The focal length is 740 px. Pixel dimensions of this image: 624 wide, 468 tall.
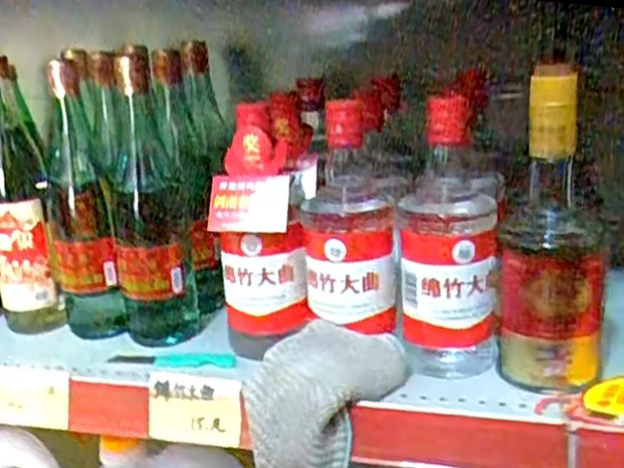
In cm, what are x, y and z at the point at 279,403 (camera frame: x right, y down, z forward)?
(-2.4, 12.5, 54.9)

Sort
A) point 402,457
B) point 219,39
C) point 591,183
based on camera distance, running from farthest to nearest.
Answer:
point 219,39, point 591,183, point 402,457

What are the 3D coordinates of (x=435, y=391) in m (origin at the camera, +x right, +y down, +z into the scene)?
(0.098, 0.125, 0.592)

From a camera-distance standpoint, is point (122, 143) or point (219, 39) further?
point (219, 39)

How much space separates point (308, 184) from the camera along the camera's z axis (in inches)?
27.79

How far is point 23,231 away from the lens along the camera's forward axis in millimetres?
715

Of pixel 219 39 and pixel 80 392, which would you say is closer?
pixel 80 392

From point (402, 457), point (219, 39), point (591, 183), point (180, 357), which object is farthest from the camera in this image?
point (219, 39)

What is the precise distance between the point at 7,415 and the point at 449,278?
1.277 ft

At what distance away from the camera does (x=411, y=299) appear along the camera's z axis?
0.610m

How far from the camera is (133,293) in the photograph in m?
0.703

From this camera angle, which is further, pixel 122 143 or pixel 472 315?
pixel 122 143

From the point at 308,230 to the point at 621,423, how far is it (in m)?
0.276

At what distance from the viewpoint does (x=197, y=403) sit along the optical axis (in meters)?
0.583

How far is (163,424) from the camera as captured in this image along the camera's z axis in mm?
592

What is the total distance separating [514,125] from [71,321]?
0.464 meters

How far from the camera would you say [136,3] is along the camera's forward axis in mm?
780

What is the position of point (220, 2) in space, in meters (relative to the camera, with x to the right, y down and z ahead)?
(-0.083, -0.211, 0.677)

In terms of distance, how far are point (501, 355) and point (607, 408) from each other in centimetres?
8.8

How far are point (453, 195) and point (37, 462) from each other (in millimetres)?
483

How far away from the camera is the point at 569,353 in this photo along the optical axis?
1.868ft

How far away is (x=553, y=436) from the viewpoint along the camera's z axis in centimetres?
51.4

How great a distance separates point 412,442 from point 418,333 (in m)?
0.102
